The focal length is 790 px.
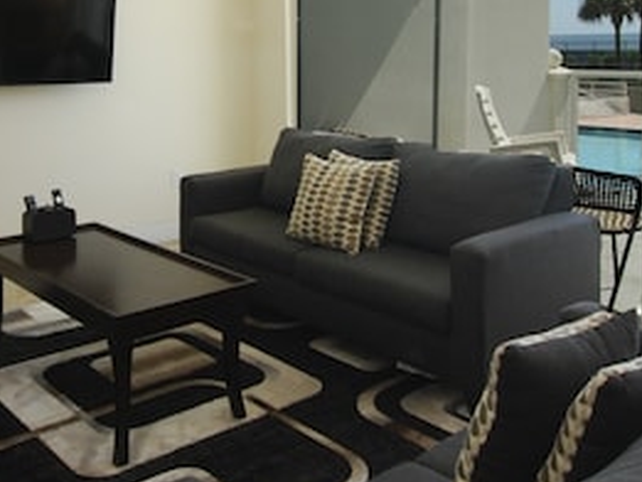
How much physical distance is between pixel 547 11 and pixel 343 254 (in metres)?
1.82

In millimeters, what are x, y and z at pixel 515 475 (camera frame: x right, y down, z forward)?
(320, 392, 1493)

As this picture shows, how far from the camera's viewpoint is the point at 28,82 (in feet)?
14.4

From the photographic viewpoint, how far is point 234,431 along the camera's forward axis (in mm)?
2827

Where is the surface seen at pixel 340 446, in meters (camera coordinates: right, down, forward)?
(0.05, 0.67, 2.79)

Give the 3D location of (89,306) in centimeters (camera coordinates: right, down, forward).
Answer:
(-79, 22, 264)

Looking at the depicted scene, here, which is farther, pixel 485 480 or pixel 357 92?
pixel 357 92

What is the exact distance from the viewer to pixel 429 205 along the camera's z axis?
358 centimetres

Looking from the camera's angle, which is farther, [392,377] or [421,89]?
[421,89]

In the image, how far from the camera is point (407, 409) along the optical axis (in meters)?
3.08

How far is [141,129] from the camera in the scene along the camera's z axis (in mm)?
5160

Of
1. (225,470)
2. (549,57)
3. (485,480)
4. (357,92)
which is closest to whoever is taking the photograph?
(485,480)

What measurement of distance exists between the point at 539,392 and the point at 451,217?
6.89ft

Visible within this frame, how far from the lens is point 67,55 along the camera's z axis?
4.53 metres

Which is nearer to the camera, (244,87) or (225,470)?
(225,470)

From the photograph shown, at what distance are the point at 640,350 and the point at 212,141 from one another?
4.14 metres

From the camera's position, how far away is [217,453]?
2676 millimetres

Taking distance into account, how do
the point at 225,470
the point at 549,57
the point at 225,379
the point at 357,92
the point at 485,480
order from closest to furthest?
the point at 485,480, the point at 225,470, the point at 225,379, the point at 549,57, the point at 357,92

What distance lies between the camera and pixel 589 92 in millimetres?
4166

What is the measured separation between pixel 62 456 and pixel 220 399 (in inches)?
25.7

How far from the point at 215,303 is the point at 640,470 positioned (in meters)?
1.86

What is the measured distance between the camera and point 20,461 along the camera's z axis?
2.56 meters

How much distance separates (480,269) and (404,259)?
0.58 meters
